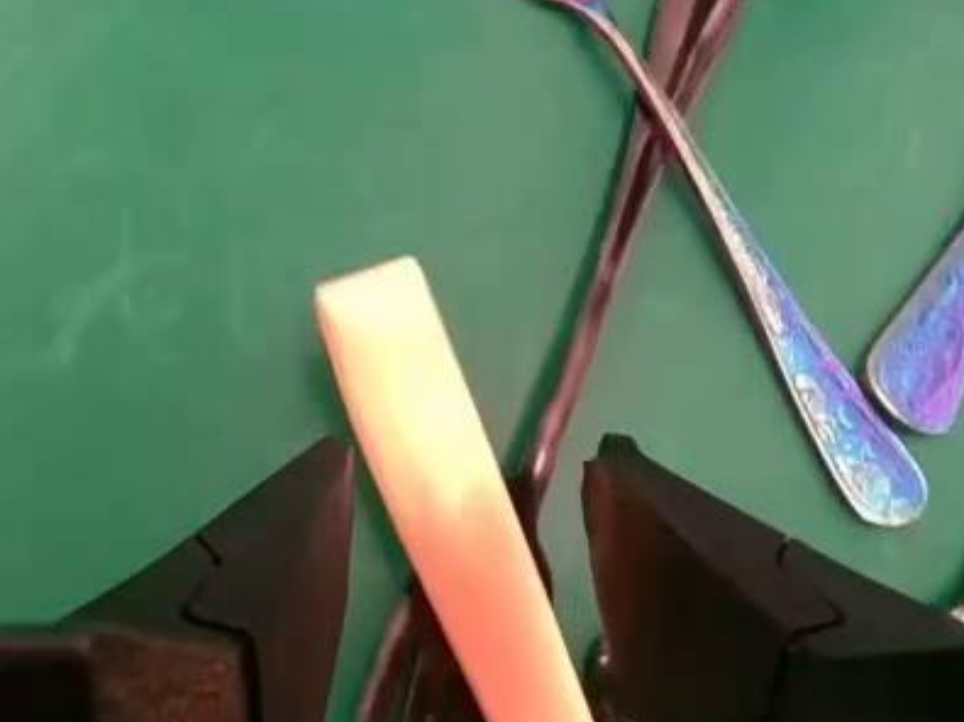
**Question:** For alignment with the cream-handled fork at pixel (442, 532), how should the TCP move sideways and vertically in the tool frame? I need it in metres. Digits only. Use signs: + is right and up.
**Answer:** -0.002, -0.016

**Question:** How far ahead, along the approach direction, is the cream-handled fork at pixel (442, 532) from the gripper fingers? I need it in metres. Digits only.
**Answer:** 0.010

